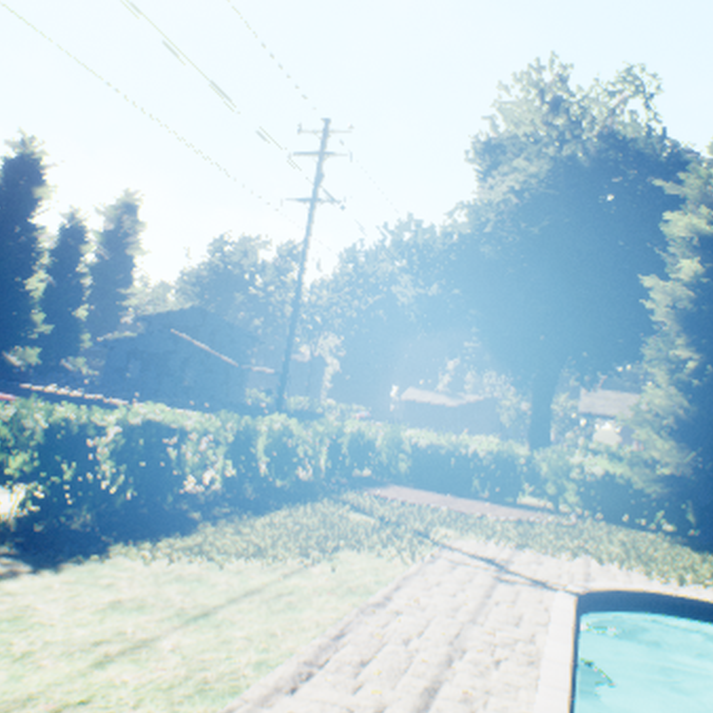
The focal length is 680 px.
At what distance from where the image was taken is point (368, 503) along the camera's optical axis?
18501mm

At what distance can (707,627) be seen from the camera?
12886 mm

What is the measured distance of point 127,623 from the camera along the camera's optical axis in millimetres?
7646

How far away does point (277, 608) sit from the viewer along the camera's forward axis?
8868 millimetres

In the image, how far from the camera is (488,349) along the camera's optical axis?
129 ft

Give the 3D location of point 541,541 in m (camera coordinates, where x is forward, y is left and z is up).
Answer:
(16.26, -4.25, -4.06)

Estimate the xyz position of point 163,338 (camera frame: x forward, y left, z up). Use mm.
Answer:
(62435, 17460, 2070)

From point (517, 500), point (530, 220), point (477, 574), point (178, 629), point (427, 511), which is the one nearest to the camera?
point (178, 629)

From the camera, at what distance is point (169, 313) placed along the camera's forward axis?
72.5 m

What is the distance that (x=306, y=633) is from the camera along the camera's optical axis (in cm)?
813

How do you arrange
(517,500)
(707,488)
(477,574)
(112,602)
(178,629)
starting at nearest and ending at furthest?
(178,629)
(112,602)
(477,574)
(707,488)
(517,500)

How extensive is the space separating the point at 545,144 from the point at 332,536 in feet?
91.2

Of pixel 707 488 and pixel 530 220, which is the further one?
pixel 530 220

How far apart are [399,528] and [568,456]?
10939 mm

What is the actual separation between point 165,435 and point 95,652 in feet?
21.7

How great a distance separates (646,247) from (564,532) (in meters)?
28.7

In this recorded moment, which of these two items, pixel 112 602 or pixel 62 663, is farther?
pixel 112 602

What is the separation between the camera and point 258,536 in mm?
12416

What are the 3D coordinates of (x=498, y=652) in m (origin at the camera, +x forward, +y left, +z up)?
(8.42, -1.65, -3.30)

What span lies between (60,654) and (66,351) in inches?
2269

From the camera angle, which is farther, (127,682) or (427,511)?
(427,511)

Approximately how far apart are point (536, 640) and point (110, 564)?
5620 mm

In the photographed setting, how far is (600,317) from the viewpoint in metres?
36.8
